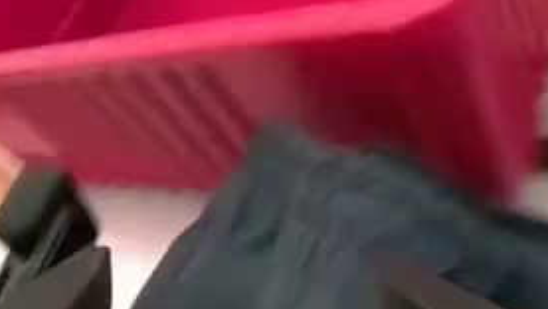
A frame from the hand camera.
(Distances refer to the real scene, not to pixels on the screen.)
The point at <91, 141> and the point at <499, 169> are 0.323 metres apart.
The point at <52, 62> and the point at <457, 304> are 0.386 metres apart.
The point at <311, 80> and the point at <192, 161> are 0.190 metres apart.
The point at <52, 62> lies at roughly 0.421 metres from the camera.
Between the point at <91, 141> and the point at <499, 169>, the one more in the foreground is the point at <499, 169>.
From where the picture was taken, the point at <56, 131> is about 0.549 metres away.
